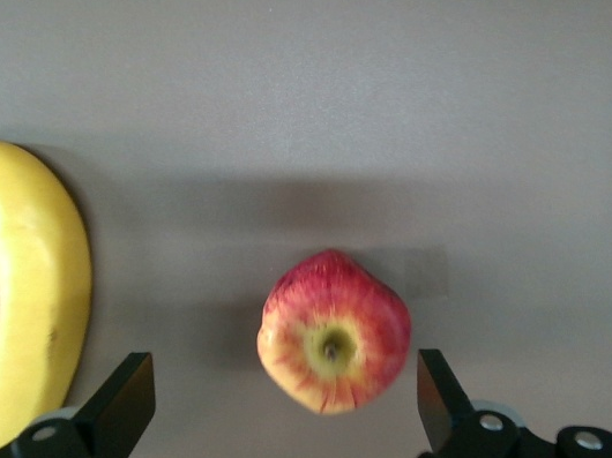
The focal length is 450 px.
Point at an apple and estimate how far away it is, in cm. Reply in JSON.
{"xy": [334, 333], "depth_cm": 19.7}
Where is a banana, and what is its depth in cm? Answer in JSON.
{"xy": [27, 212], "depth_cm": 21.8}
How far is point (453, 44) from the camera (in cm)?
23.4
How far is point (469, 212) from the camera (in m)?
0.24
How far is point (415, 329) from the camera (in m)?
0.25
